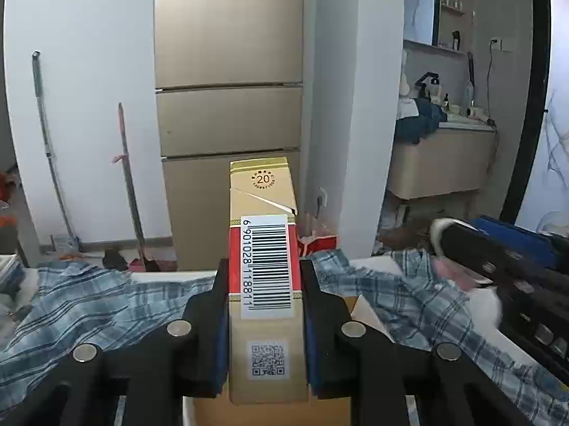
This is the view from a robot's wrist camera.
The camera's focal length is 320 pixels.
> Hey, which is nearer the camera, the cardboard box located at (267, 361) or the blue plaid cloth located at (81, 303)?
The cardboard box
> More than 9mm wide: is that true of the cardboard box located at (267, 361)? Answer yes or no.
Yes
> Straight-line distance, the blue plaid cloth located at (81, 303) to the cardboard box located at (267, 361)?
16.2in
